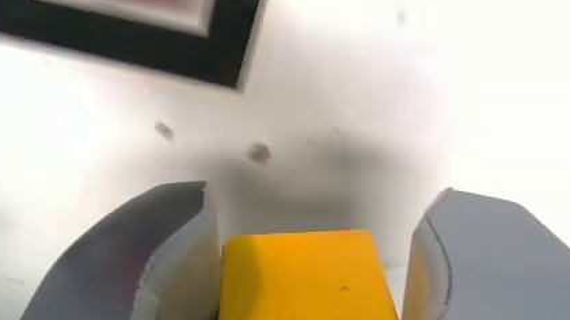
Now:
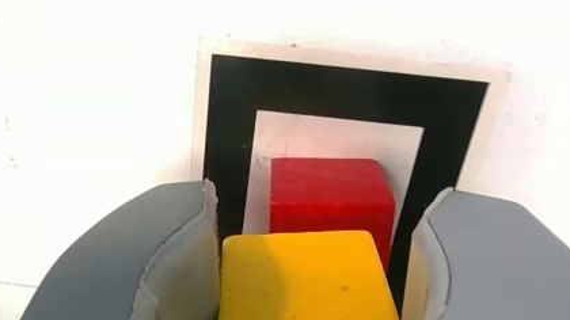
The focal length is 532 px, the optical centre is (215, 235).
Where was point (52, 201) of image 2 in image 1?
out of view
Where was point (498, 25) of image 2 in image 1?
out of view
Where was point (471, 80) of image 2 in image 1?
out of view
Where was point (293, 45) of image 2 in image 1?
out of view
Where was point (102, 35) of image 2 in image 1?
out of view
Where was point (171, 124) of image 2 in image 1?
out of view
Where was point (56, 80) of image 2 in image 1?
out of view
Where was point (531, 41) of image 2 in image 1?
out of view
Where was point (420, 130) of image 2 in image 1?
out of view
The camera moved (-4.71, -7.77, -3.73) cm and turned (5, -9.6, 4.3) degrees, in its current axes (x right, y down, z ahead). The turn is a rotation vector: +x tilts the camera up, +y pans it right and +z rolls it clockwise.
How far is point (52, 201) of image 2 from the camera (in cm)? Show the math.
In image 1: out of view, so can't triangulate
Estimated depth ≈ 22.0 cm
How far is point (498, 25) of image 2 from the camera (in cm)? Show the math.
In image 1: out of view, so can't triangulate
Estimated depth ≈ 17.5 cm
